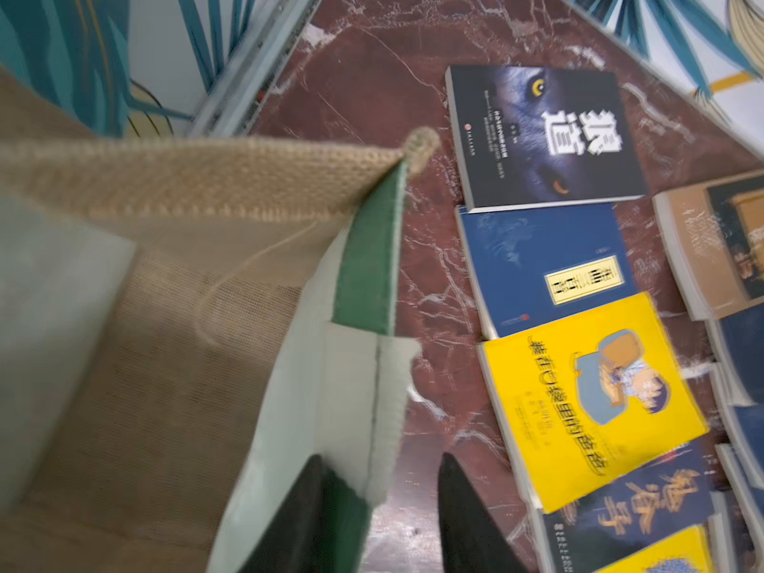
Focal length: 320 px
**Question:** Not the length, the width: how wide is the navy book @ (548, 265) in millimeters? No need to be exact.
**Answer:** 109

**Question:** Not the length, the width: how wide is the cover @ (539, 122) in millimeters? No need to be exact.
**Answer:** 146

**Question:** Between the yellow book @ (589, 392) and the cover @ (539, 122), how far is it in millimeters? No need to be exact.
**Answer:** 267

